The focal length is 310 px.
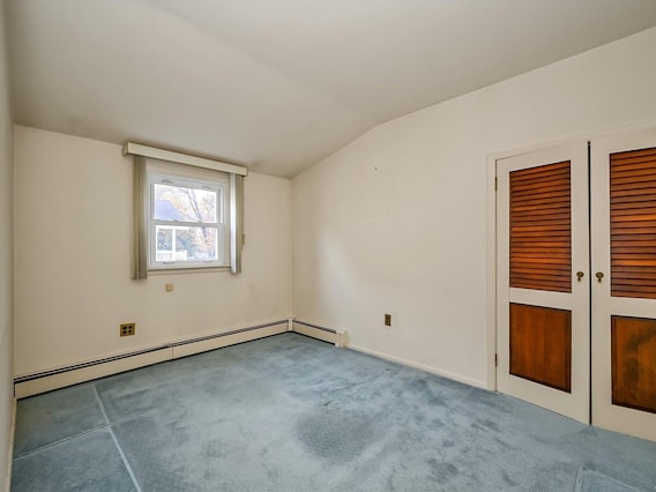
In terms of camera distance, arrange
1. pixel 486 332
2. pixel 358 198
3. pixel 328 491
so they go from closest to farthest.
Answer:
pixel 328 491 → pixel 486 332 → pixel 358 198

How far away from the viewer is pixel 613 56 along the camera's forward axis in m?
2.07

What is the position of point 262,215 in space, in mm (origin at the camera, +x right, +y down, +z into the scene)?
(-903, -425, 4258)

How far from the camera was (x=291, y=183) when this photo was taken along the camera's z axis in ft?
15.0

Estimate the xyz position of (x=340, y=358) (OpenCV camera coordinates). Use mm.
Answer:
(133, 1237, 3384)

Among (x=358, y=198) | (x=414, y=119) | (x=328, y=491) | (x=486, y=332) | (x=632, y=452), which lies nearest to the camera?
(x=328, y=491)

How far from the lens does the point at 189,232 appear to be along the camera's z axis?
3.60m

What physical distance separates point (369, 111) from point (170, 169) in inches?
87.3

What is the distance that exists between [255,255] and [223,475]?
2794 millimetres

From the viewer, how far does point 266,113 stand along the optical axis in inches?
117

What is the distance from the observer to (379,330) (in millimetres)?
3436

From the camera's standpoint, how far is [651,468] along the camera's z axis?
5.60 ft

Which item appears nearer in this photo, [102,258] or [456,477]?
[456,477]

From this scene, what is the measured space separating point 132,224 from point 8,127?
1227mm

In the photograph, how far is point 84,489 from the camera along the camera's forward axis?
155 centimetres

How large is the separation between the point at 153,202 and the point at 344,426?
2.88m

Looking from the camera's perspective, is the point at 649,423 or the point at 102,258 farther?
the point at 102,258

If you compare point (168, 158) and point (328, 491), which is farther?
point (168, 158)

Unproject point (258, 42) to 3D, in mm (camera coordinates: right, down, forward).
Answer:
(-488, -1426, 2150)

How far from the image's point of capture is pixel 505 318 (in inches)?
100

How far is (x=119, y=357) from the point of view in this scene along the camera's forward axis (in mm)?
2934

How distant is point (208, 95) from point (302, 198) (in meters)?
2.03

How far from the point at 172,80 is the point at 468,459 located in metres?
3.26
